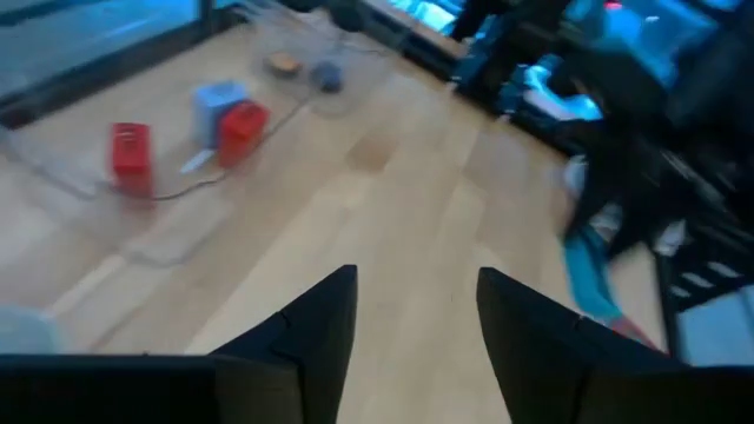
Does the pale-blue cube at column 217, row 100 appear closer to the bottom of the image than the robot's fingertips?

no

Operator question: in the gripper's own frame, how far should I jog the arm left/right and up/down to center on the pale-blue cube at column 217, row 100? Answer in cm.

left: 16.7 centimetres / up: 3.5 centimetres

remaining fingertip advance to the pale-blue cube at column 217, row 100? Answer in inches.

roughly 11.0 inches

